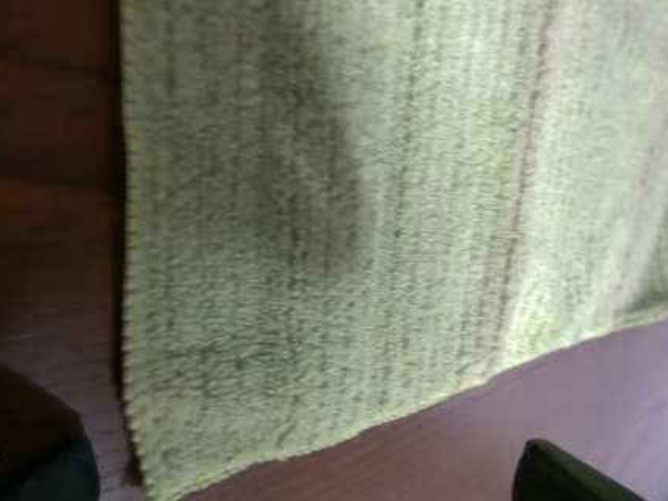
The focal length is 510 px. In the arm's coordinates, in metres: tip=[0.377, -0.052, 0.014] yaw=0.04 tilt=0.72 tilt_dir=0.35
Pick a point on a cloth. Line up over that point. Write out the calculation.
Cloth: at (410, 157)
Spot straight below the gripper: (221, 410)
Gap right in the picture ≈ 0.059 m
Gap up in the picture ≈ 0.056 m
Picture right, in the arm's axes = (cos(yaw), sin(yaw)) = (cos(0.04), sin(0.04)) = (0.999, 0.040)
Picture up, in the arm's axes = (-sin(yaw), cos(yaw)) = (-0.040, 0.999)
Move = gap right × picture right + gap up × picture up = 0.059 × (0.999, 0.040) + 0.056 × (-0.040, 0.999) = (0.057, 0.058) m
Target = tip + move = (0.377, -0.052) + (0.057, 0.058) = (0.434, 0.006) m
Distance to move = √(0.057² + 0.058²) = 0.081 m
Lined up already (within 0.02 m)? 0.081 ≥ 0.02, so no
